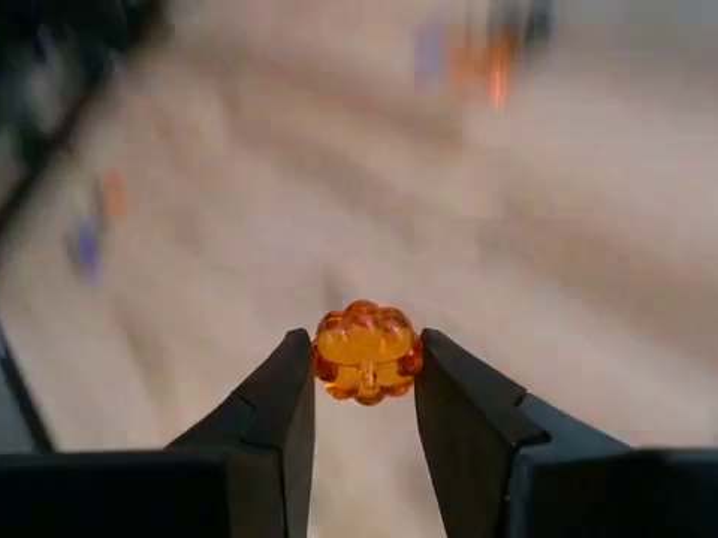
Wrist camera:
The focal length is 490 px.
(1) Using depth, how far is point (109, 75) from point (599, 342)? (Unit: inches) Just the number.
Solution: 24.4
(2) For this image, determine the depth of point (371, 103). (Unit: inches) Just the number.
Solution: 15.0
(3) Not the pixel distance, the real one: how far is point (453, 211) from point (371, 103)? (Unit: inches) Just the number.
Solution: 4.9
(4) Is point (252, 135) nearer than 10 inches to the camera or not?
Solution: no
